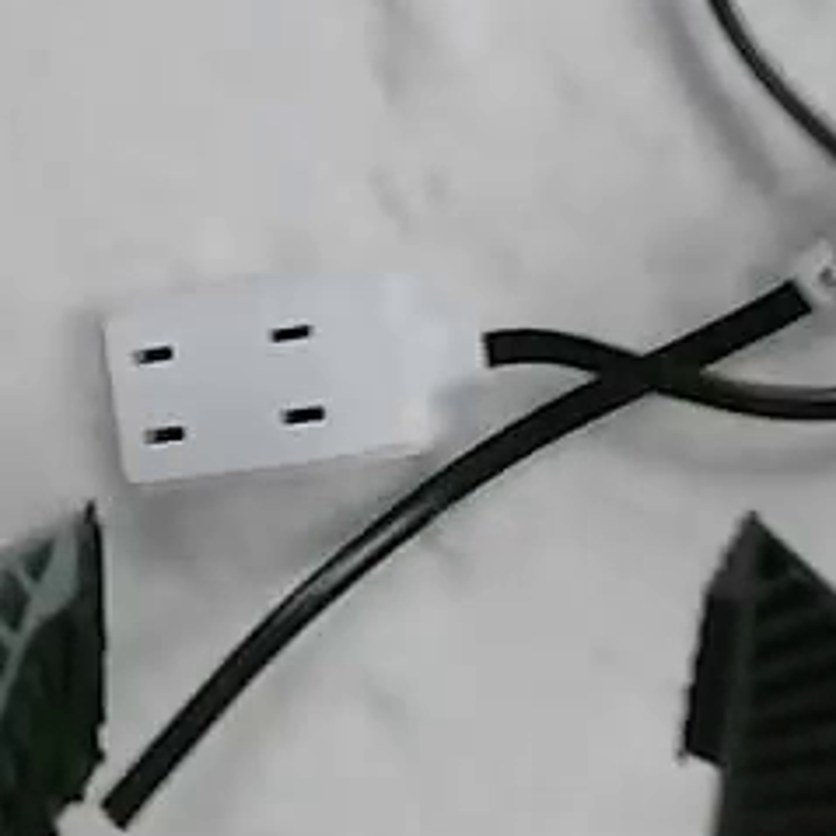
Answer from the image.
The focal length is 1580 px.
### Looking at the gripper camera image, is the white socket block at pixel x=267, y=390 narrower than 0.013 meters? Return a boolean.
false

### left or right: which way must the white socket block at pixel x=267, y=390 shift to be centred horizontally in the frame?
right

